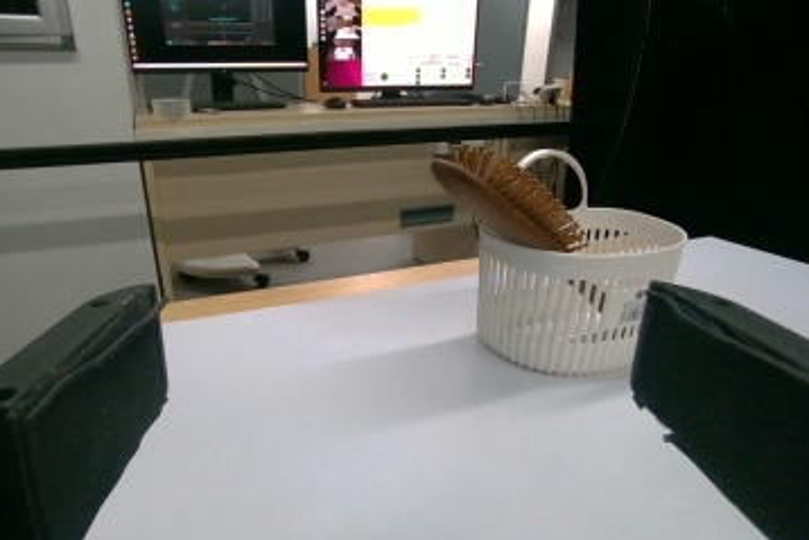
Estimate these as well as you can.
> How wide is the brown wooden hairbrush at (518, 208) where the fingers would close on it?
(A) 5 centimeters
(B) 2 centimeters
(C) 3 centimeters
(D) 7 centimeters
A
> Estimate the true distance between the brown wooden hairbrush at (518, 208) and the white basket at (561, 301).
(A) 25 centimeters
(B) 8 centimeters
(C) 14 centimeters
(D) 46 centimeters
B
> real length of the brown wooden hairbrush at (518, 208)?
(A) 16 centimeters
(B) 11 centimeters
B
